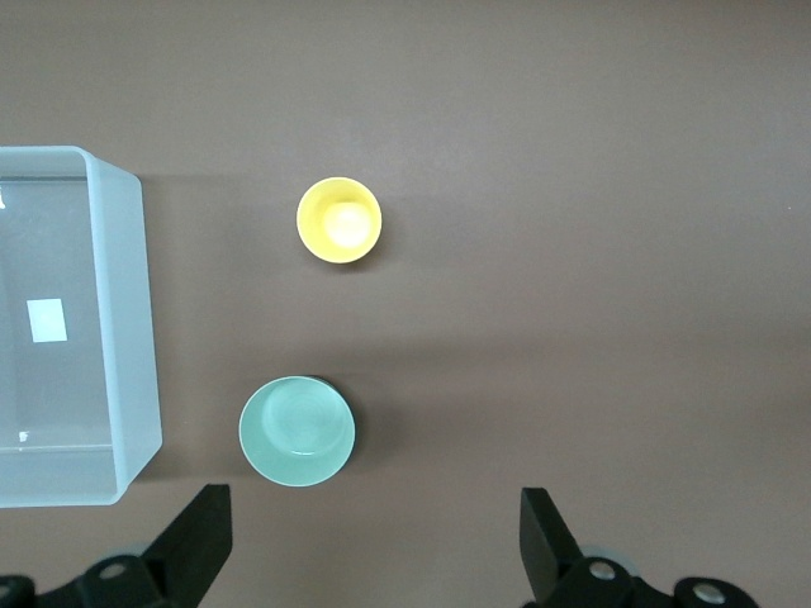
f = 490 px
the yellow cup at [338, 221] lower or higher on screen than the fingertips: higher
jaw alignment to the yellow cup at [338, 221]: left 0.065m; up 0.124m
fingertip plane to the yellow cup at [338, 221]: 0.367m
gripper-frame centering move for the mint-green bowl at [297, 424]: left 0.118m; down 0.103m
